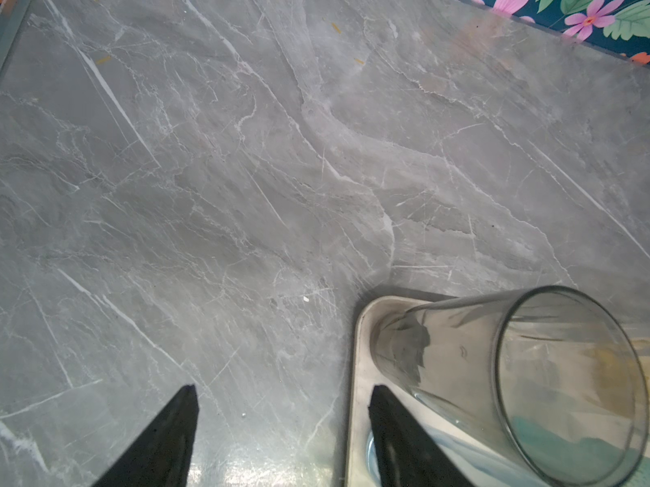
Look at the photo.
If I'm looking through this camera, how far away is the surface at (428, 331)? Tell me briefly. Answer: Roughly 186 millimeters from the viewpoint.
Give the depth of the surface at (3, 303) relative to the camera. Tell me briefly. Answer: Looks like 177 millimeters.
More than 410 millimeters between the camera and the surface at (44, 458)? Answer: nope
I'd like the distance from the camera to the surface at (383, 229). Tell me briefly. Answer: About 294 millimeters from the camera.
How far into the scene is the surface at (432, 39), counting from the camera? Tell me briefly. Answer: Approximately 370 millimeters.
What distance is the surface at (94, 219) from the camera at? Tell me briefly. Answer: The surface at (94, 219) sits about 209 millimeters away.
Estimate the camera's range to the surface at (80, 299). Tell me briefly. Answer: I'd say 195 millimeters.
